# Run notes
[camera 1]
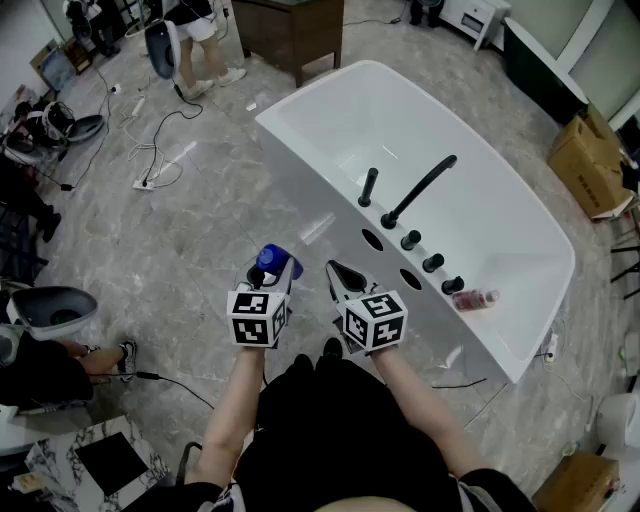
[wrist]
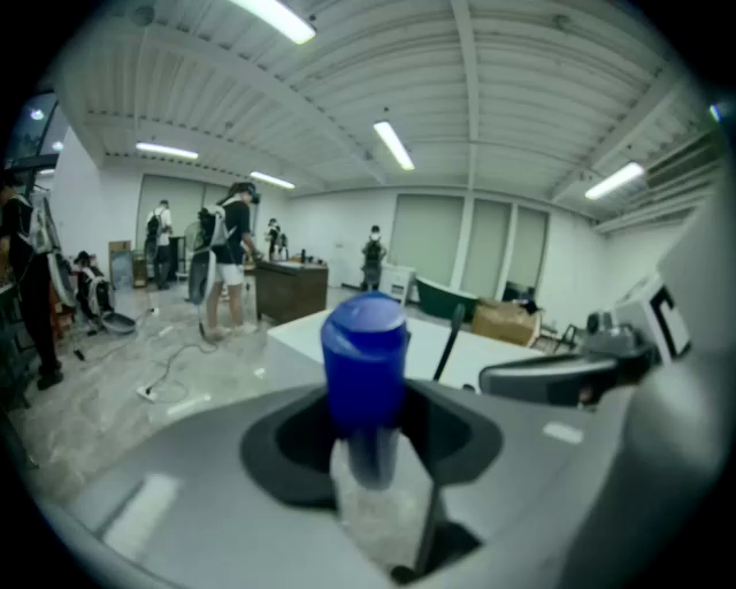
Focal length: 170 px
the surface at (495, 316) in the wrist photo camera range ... 2.07m
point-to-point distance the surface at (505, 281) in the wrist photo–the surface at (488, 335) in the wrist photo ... 1.79m
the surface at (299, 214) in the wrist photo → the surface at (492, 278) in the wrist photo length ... 5.76m
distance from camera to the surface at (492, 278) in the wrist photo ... 3.24m
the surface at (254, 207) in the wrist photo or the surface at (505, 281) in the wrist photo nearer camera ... the surface at (505, 281) in the wrist photo
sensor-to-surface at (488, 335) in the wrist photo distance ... 2.02m
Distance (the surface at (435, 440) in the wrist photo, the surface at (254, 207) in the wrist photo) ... 6.17m
